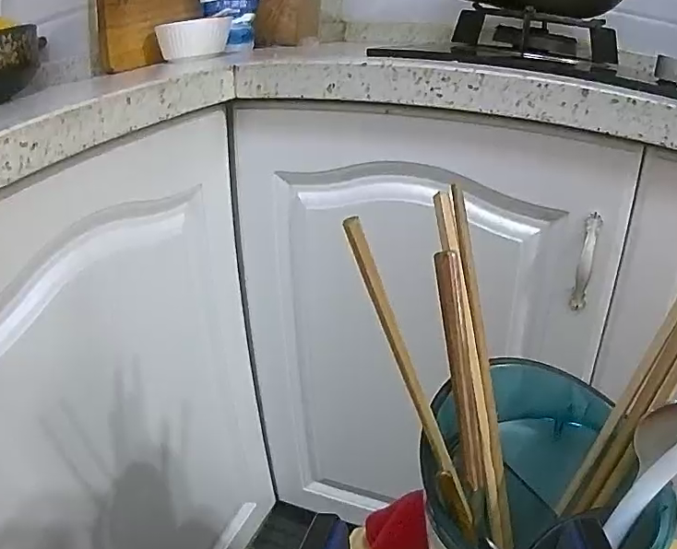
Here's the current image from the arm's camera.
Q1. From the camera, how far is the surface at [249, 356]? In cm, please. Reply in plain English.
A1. It's 79.6 centimeters away.

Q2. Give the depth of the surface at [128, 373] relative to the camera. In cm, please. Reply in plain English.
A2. Roughly 56.8 centimeters from the viewpoint.

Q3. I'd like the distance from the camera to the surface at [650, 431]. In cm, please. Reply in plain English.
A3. Estimated at 22.0 centimeters.

